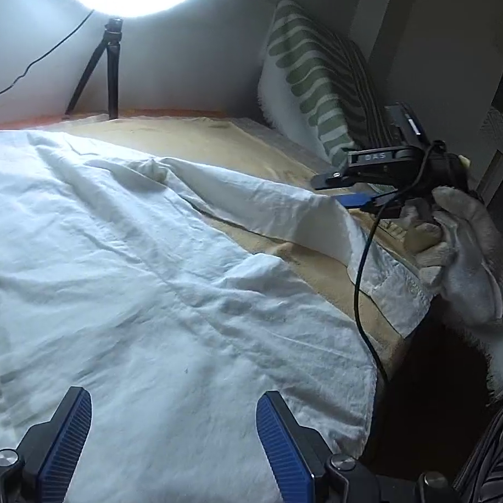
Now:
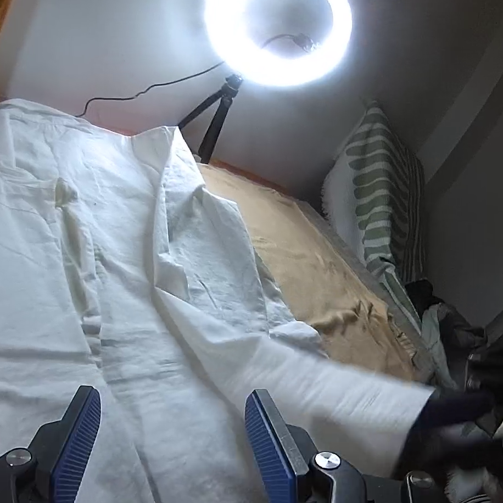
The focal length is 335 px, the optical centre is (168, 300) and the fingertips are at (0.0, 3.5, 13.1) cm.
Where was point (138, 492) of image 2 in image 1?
out of view
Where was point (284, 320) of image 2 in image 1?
[236, 260]
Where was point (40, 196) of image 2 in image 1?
out of view
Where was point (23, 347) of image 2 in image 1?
out of view
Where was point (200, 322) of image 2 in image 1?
[121, 306]
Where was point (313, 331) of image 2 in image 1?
[275, 260]
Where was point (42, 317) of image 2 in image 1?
out of view
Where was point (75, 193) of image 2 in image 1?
out of view
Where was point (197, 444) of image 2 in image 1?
[132, 470]
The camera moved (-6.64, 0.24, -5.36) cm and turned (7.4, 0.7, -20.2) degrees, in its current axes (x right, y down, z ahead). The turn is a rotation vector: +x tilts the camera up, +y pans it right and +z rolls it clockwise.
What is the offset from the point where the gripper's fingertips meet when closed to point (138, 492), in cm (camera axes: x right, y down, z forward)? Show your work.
Same point in image 1: out of view, so can't triangulate
Depth ≈ 15.1 cm
Right of the camera ≈ -1.5 cm
Down from the camera ≈ 9.8 cm
Offset = (right, down, depth) - fingertips = (-1.5, 9.8, 15.1) - (0.0, 3.5, 13.1) = (-1.5, 6.3, 2.0) cm
Between the fingers? no
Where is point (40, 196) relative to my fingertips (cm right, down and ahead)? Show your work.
Same point in image 1: out of view, so can't triangulate
Depth ≈ 27.0 cm
Right of the camera ≈ -11.3 cm
Down from the camera ≈ -9.1 cm
Offset = (right, down, depth) - fingertips = (-11.3, -9.1, 27.0) - (0.0, 3.5, 13.1) = (-11.3, -12.6, 13.9) cm
Between the fingers? no
